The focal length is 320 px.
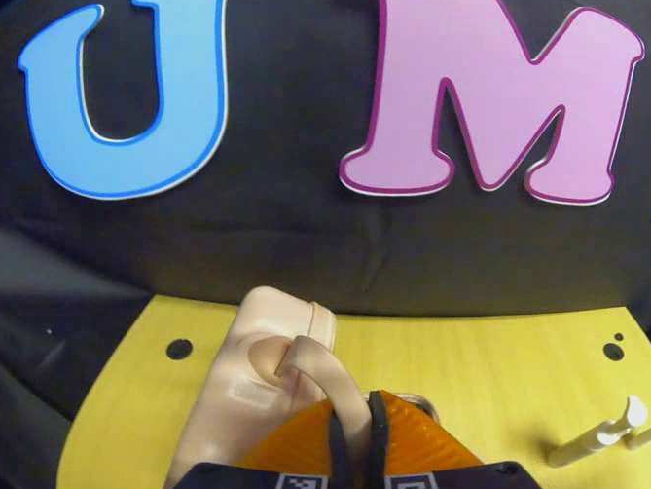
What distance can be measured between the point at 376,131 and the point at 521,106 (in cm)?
16.1

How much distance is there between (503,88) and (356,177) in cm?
19.3

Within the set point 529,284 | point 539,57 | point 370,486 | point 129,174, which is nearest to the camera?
point 370,486

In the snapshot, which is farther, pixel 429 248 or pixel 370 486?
pixel 429 248

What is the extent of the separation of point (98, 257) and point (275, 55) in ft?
1.549

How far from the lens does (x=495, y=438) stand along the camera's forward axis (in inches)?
12.43

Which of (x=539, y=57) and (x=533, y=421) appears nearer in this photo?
(x=539, y=57)

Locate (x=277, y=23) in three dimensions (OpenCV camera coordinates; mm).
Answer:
(-52, -231, 217)

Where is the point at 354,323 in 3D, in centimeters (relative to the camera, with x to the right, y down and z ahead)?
(4.8, 15.2, 50.8)

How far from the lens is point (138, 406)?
0.374 m

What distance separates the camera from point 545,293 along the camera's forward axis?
1.428 ft

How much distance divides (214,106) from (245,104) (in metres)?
0.032

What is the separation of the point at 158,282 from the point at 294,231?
29.8 centimetres

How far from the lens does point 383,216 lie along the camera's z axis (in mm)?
363

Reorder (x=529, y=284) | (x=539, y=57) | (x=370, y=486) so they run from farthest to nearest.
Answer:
1. (x=529, y=284)
2. (x=539, y=57)
3. (x=370, y=486)

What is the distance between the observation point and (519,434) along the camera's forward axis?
0.312m

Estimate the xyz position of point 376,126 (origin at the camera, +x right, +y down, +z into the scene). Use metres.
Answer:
(0.047, -0.133, 0.284)

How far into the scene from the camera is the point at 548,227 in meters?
0.349

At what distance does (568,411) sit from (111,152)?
78.6 cm

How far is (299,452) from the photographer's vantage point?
0.088 metres

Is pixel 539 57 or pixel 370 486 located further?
pixel 539 57

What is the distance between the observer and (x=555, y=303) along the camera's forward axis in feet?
1.485

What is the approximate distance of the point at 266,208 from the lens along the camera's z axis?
36.4cm
